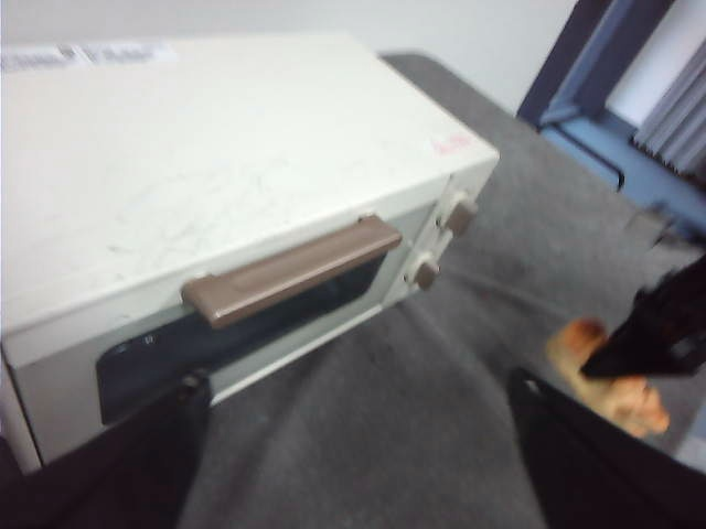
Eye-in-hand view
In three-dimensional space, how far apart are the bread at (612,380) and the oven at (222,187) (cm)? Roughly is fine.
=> 35 centimeters.
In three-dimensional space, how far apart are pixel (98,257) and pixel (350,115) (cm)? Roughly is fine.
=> 21 centimeters.
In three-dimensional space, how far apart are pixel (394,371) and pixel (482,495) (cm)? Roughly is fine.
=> 13 centimeters.
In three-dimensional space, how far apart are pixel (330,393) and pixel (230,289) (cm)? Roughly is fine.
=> 23 centimeters.
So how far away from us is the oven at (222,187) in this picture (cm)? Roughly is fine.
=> 28 centimeters.
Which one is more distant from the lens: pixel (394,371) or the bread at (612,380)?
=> Pixel (394,371).
